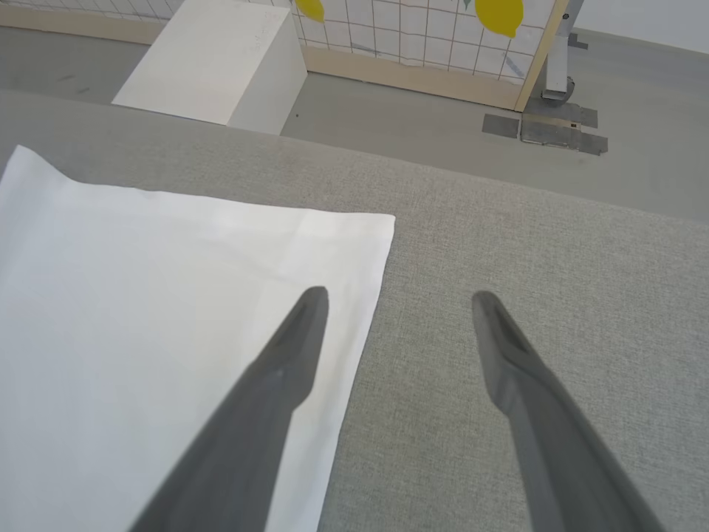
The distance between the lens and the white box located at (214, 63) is 0.62 metres.
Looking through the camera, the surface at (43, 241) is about 0.27 metres away.
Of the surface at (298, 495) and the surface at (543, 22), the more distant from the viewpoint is the surface at (543, 22).
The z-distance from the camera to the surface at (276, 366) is 0.08 metres.
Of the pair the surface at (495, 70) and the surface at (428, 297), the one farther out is the surface at (495, 70).
